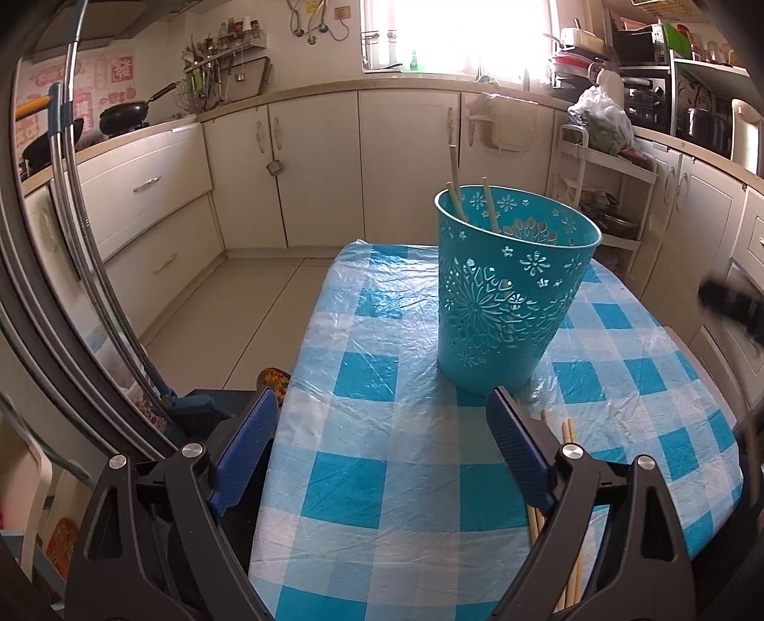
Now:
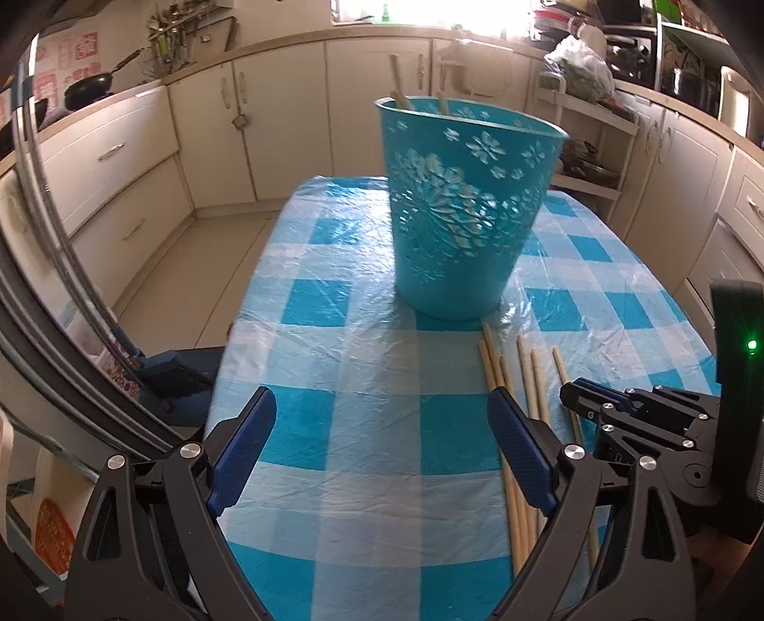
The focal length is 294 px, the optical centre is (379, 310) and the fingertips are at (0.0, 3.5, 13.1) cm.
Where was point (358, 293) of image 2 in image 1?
[405, 369]
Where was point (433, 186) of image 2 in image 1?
[486, 292]
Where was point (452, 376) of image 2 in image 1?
[488, 448]
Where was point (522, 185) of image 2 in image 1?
[560, 290]
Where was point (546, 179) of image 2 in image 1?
[580, 279]
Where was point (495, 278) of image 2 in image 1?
[530, 361]
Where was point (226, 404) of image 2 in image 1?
[284, 468]
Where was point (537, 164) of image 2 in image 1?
[575, 270]
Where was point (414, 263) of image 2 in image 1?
[460, 350]
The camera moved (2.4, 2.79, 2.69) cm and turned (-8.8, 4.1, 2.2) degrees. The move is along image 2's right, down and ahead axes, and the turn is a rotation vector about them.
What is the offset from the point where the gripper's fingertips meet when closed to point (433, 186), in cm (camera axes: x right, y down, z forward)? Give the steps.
In image 1: (486, 292)
Lens distortion: too large to triangulate
Depth by eye ≈ 15.3 cm
Right of the camera ≈ 3.0 cm
Down from the camera ≈ -7.0 cm
Offset = (right, down, depth) - fingertips = (3.0, -7.0, 15.3) - (0.0, 3.5, 13.1) = (3.0, -10.5, 2.2) cm
Is that point where the fingertips would close? no
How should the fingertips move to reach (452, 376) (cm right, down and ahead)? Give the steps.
In image 1: (488, 448)
Lens distortion: too large to triangulate
Depth by eye ≈ 20.0 cm
Right of the camera ≈ 5.2 cm
Down from the camera ≈ 4.7 cm
Offset = (right, down, depth) - fingertips = (5.2, 4.7, 20.0) - (0.0, 3.5, 13.1) = (5.2, 1.2, 6.9) cm
Is that point where the fingertips would close? no
